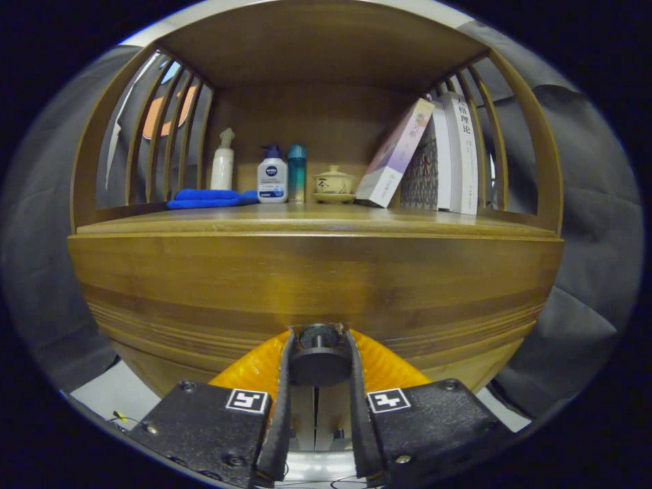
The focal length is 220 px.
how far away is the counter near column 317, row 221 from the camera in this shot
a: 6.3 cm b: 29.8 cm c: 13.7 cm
c
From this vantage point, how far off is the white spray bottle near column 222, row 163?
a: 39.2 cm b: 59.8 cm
a
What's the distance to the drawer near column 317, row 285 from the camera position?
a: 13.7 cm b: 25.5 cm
a
